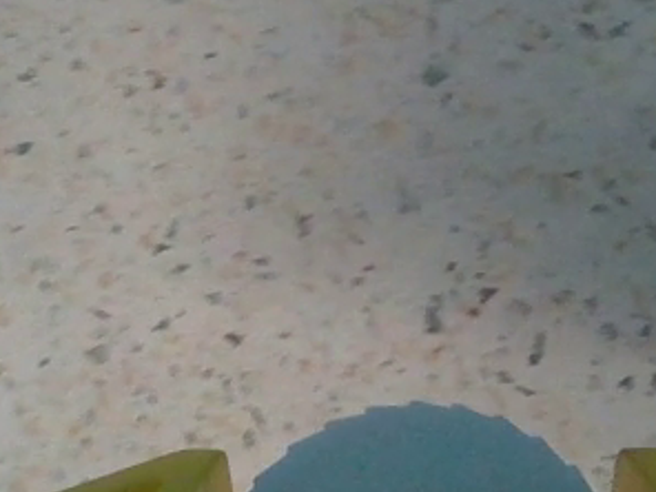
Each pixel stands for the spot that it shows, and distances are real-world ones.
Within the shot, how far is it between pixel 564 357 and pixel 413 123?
0.135 feet

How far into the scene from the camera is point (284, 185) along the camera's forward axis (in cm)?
14.0

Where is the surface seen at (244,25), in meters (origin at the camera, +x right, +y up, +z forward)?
(-0.013, 0.036, 0.139)

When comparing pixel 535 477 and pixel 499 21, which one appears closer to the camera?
pixel 535 477

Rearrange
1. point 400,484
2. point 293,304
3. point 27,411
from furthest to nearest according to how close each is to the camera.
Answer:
point 27,411
point 293,304
point 400,484

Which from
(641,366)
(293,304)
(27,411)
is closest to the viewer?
(641,366)

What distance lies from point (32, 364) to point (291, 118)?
2.71 inches

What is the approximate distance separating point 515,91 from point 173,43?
5.8 centimetres

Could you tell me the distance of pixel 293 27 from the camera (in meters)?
0.136

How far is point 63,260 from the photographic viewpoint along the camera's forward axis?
0.523 feet

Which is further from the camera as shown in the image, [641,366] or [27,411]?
[27,411]

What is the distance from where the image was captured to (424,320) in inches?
5.22

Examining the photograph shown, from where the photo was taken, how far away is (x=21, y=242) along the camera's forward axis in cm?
16.3

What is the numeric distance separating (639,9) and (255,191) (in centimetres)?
6.5

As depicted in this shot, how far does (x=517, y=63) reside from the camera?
4.80 inches

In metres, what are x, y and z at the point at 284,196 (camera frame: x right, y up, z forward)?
(-0.007, 0.008, 0.140)

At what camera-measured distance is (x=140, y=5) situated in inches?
5.78

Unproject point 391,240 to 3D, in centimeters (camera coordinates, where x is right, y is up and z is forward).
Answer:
(1.0, 0.1, 13.3)

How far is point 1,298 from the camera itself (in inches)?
6.54

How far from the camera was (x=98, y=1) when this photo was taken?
15.0cm

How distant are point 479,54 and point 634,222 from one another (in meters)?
0.033

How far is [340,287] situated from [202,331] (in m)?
0.027

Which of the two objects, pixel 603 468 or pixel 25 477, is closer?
pixel 603 468
